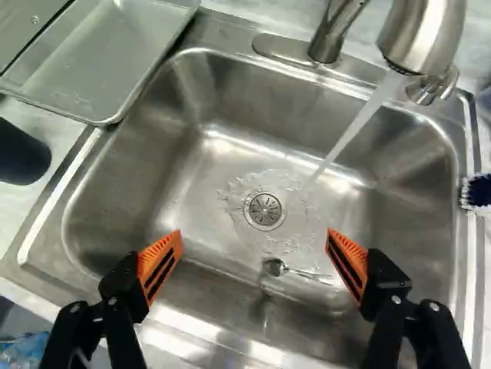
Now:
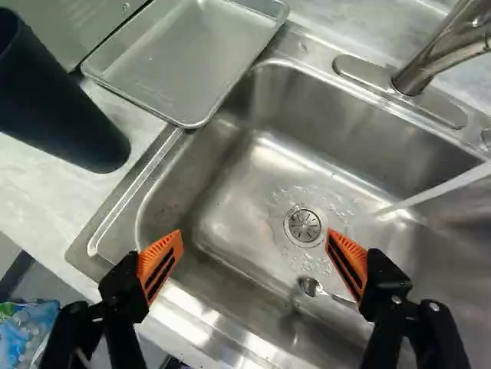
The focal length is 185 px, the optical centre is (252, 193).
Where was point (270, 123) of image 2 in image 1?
[212, 114]
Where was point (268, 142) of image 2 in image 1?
[215, 133]
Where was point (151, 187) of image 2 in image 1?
[75, 190]
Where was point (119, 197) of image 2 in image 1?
[42, 205]
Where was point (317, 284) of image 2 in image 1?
[281, 262]
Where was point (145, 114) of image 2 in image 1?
[64, 120]
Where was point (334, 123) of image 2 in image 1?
[270, 103]
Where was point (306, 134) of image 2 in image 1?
[249, 119]
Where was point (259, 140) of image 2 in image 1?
[206, 132]
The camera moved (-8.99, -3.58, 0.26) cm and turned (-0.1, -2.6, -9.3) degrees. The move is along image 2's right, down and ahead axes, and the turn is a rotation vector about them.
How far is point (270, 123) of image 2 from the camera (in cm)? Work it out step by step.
Same point in image 1: (212, 114)
Lens distortion: small
With the camera's turn undone = (212, 114) rotated by (0.1, 2.6, 9.3) degrees = (234, 109)
Shift in x = 234 - 270 = -36 px
Pixels from centre = 234 - 252 = -18 px
Depth = (focal length × move right - pixels from centre × move ahead) / shift = (185 × (-8.99) - (-18) × 0.26) / (-36) = (-1663.15 - (-4.68)) / (-36) = -1658.47 / (-36) = 46.1 cm
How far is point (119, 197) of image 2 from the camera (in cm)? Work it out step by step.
Same point in image 1: (42, 205)
Lens distortion: too large to triangulate
Depth by eye ≈ 26.2 cm
